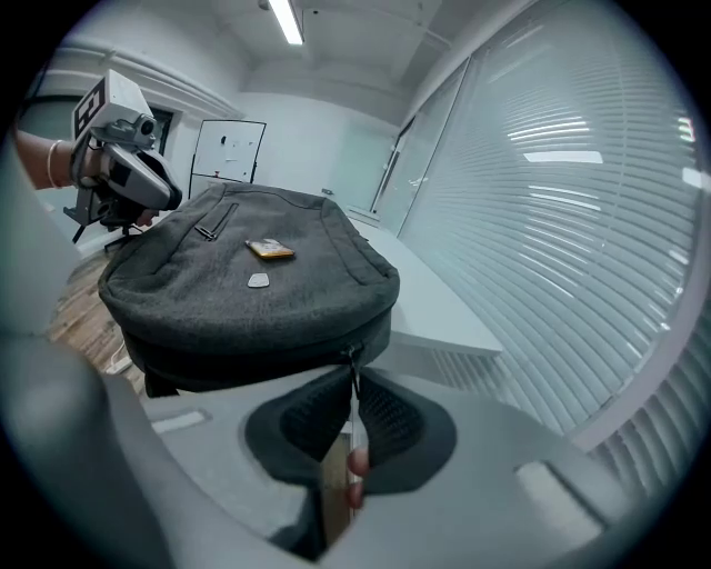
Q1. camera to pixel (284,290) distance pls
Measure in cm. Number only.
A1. 14.6

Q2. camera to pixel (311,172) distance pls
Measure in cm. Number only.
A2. 247.9

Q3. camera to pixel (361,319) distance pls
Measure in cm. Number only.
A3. 11.4

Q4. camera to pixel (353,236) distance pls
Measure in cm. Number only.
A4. 31.5

